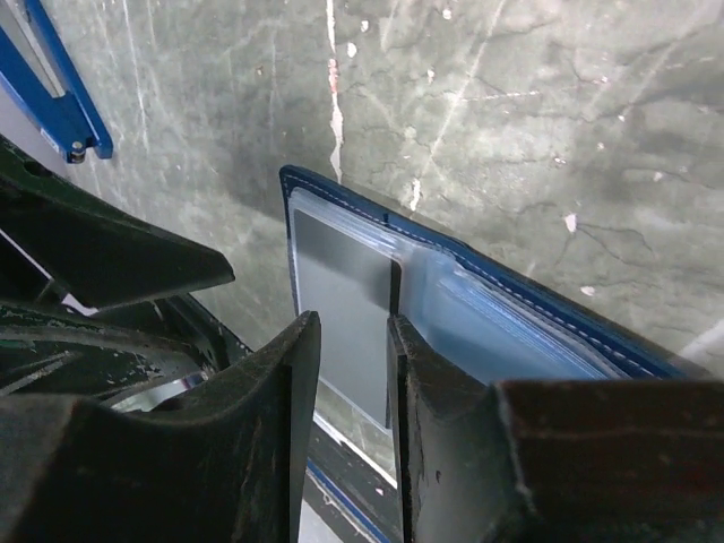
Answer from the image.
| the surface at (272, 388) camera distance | 3.4 in |
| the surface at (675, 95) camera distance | 3.2 in |
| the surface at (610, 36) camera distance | 3.3 in |
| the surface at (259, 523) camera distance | 3.0 in |
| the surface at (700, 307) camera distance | 3.6 in |
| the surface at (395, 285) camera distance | 5.8 in |
